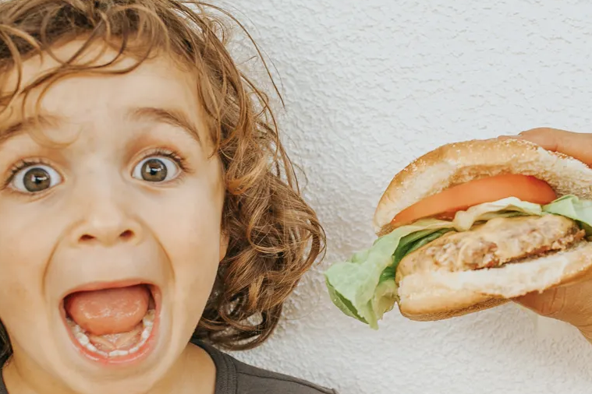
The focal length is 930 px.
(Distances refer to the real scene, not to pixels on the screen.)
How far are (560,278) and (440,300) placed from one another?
0.09 metres

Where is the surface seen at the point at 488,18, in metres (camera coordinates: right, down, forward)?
(0.19, -0.18, 0.94)

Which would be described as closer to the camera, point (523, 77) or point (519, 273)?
point (519, 273)

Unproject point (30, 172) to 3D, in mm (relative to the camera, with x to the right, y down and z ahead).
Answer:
(-216, -19, 783)

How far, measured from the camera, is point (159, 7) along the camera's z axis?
85 centimetres

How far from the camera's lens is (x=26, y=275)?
2.51ft

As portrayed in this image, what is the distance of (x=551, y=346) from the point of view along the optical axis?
0.98 meters

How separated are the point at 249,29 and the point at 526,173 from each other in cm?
35

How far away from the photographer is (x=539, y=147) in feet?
2.48

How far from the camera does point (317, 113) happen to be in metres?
0.98

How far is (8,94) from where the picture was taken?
30.5 inches

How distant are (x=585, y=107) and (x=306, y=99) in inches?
11.2

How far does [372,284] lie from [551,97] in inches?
12.3

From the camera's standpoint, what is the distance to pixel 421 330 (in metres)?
0.98

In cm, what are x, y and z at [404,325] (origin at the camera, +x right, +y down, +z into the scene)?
(12, 14, 99)

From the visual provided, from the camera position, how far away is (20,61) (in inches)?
30.5

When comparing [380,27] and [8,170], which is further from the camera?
[380,27]

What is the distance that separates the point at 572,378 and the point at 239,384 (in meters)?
0.36

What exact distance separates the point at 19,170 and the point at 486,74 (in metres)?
0.46

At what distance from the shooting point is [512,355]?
3.21 feet

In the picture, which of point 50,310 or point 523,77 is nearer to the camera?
point 50,310
